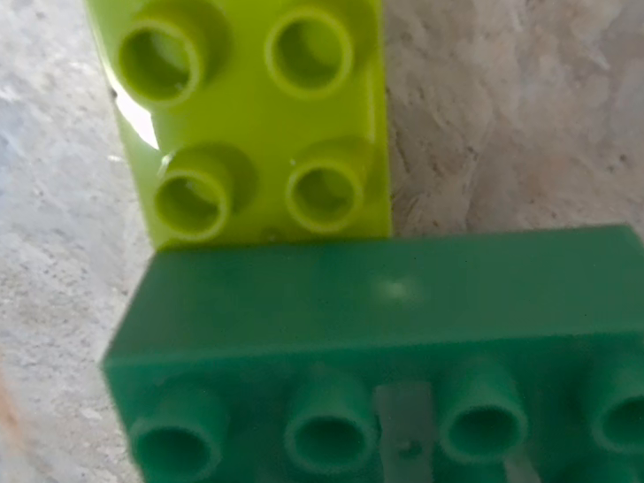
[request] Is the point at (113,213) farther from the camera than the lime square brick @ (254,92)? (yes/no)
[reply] Yes
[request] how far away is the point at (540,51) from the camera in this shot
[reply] 2.9in
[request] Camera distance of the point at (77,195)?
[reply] 3.6in
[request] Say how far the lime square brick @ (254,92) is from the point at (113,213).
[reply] 1.5in
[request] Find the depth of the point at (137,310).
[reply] 2.7in
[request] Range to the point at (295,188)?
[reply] 2.6in
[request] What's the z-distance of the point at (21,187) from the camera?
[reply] 3.6in
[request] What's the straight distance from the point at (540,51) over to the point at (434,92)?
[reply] 0.6in
